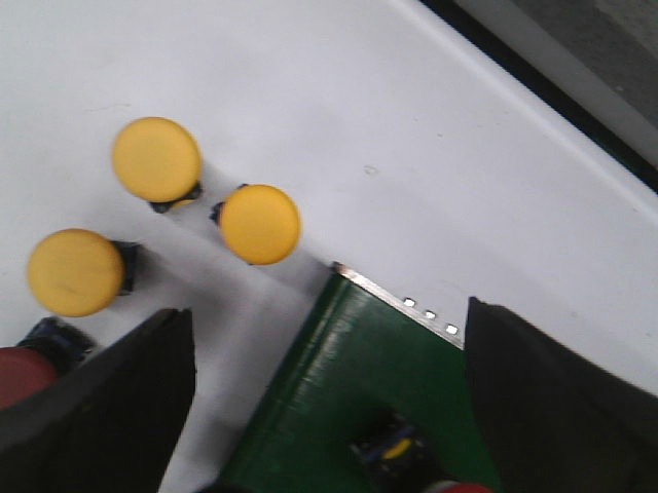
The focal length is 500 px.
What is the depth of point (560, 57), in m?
0.323
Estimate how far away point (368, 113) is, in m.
0.332
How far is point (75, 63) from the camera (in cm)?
28.9
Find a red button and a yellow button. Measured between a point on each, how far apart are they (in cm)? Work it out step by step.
Red button: at (26, 372), depth ≈ 21.1 cm
Yellow button: at (74, 266), depth ≈ 21.7 cm
Difference across the image ≈ 4.7 cm
Depth difference = 21.7 - 21.1 = 0.6 cm
Total distance = sqrt(difference across the image^2 + depth difference^2) = sqrt(4.7^2 + 0.6^2) = 4.7 cm
